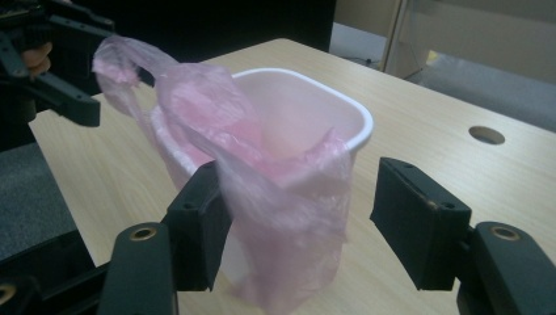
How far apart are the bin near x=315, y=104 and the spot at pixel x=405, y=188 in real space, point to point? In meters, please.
Best guess: 0.156 metres.
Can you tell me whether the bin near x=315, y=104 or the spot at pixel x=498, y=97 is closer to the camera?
The bin near x=315, y=104 is closer.
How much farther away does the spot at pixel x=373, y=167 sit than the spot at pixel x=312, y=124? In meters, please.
Depth difference is 0.145 metres.
